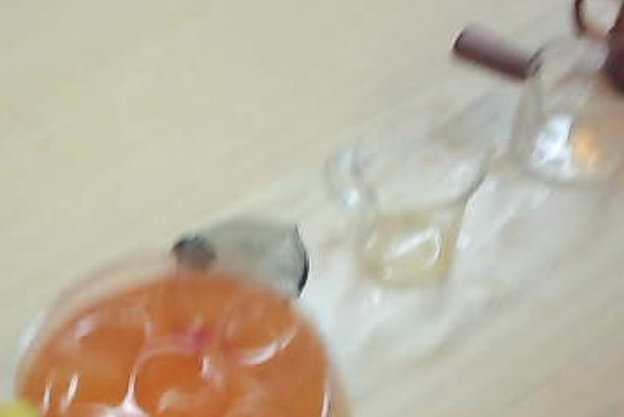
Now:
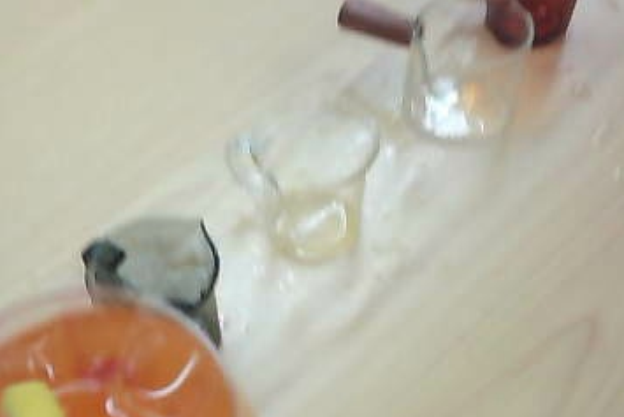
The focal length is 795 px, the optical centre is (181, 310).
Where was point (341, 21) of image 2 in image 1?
[457, 51]
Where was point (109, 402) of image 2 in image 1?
[205, 362]
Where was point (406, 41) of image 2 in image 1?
[522, 77]
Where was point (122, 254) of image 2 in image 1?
[212, 251]
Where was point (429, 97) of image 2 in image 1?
[539, 135]
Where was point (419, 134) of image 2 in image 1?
[524, 171]
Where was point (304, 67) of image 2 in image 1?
[413, 94]
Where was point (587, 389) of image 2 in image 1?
out of view
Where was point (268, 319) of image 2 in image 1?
[348, 335]
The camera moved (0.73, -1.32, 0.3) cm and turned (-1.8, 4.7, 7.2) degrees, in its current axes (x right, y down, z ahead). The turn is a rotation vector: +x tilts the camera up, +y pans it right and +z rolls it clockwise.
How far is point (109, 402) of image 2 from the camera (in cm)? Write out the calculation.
Match in image 1: (205, 362)
Lens distortion: small
Corrected for the turn = (205, 362) rotated by (1.8, -4.7, -7.2) degrees = (145, 338)
Parallax in y = 338 - 402 = -64 px
Pixels from centre = 338 - 310 = 28 px
Depth = (focal length * move down - pixels from centre * move ahead) / parallax = (795 * (-1.32) - 28 * 0.3) / (-64) = (-1049.4 - 8.4) / (-64) = -1057.8 / (-64) = 16.5 cm
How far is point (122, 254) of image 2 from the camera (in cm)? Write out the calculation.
Match in image 1: (212, 251)
Lens distortion: small
Corrected for the turn = (212, 251) rotated by (1.8, -4.7, -7.2) degrees = (138, 226)
Parallax in y = 226 - 254 = -28 px
Pixels from centre = 226 - 310 = -84 px
Depth = (focal length * move down - pixels from centre * move ahead) / parallax = (795 * (-1.32) - (-84) * 0.3) / (-28) = (-1049.4 - (-25.2)) / (-28) = -1024.2 / (-28) = 36.6 cm
